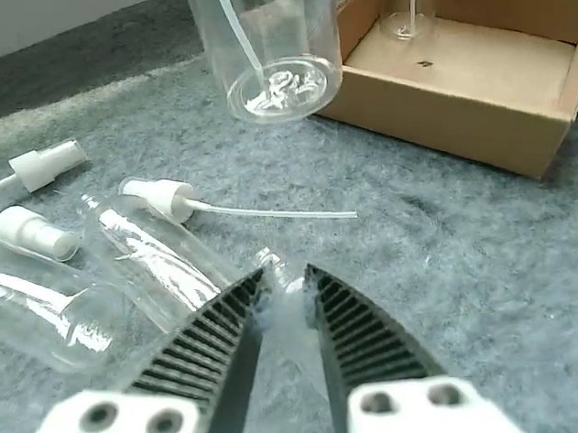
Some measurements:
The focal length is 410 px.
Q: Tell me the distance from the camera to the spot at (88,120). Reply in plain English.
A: In camera coordinates, the spot at (88,120) has a depth of 0.303 metres.
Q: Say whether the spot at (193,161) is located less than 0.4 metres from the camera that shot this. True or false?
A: true
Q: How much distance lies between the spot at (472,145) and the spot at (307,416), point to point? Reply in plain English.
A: The segment joining the spot at (472,145) and the spot at (307,416) has a length of 0.168 metres.
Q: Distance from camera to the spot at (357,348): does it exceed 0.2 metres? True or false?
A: false
